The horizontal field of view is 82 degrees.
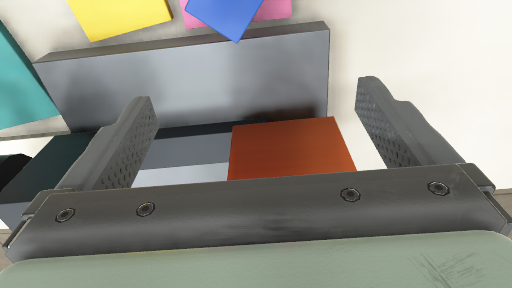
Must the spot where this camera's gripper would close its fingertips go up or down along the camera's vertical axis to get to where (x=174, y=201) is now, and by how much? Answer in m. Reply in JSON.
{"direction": "down", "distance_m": 0.037}

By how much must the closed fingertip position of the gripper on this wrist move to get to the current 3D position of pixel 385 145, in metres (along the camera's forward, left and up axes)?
(-0.038, -0.056, -0.023)

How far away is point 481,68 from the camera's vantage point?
0.41 meters

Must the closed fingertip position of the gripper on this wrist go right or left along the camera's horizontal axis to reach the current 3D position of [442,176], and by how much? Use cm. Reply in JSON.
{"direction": "right", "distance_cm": 4.7}

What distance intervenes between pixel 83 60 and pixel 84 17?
50mm

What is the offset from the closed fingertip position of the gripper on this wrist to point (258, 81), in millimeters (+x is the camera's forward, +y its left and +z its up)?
(210, -4, 56)

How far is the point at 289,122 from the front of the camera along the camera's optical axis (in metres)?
0.37

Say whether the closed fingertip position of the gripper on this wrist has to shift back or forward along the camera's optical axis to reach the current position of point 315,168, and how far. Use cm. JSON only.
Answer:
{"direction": "forward", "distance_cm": 13.5}

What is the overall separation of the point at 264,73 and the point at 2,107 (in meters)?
0.38

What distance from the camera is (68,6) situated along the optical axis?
35.7 cm

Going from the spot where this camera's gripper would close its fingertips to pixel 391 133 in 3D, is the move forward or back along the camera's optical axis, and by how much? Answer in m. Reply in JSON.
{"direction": "back", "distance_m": 0.045}

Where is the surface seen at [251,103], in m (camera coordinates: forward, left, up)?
(0.391, 0.006, 0.054)

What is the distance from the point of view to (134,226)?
6.9cm

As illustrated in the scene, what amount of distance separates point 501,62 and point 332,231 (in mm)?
482

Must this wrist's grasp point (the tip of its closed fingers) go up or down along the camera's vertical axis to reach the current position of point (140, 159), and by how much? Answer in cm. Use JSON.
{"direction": "down", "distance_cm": 3.0}

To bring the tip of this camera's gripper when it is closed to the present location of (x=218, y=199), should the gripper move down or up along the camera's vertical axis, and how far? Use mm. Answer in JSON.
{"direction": "down", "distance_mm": 37}

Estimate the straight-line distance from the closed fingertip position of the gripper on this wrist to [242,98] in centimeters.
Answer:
22.8

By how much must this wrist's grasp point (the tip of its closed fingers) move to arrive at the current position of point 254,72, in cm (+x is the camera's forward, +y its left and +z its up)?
(20.3, 0.1, 6.6)

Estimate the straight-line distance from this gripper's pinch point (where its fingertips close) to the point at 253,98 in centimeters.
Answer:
22.7

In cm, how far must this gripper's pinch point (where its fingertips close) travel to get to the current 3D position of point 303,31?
21.3
